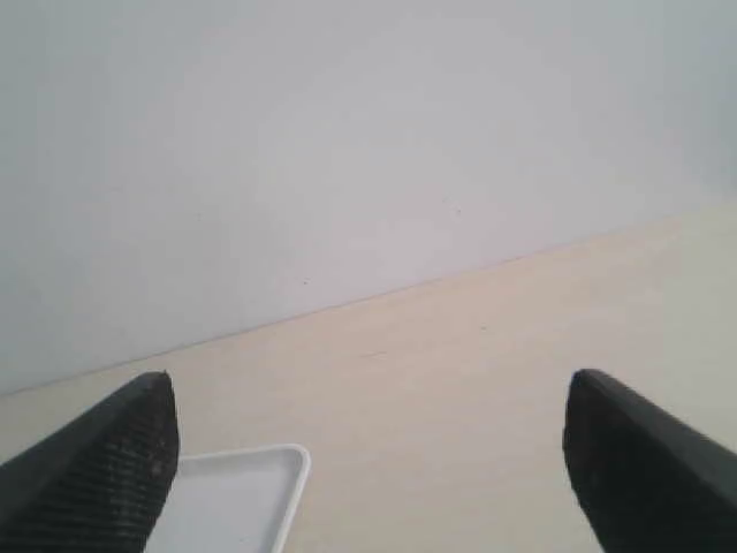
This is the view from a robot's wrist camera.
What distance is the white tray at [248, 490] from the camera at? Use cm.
45.6 cm
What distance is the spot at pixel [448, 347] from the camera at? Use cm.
57.1 cm
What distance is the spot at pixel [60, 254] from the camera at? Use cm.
69.6 cm
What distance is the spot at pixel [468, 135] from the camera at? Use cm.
65.3 cm
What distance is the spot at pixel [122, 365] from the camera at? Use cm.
75.4 cm
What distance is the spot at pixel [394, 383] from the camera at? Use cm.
54.0 cm
